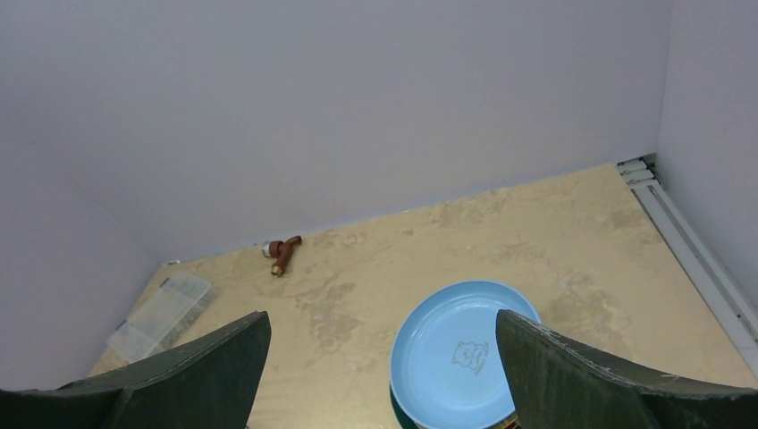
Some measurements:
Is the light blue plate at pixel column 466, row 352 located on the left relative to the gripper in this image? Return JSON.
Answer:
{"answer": false}
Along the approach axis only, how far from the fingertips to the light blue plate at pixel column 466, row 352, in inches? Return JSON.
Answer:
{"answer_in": 6.5}
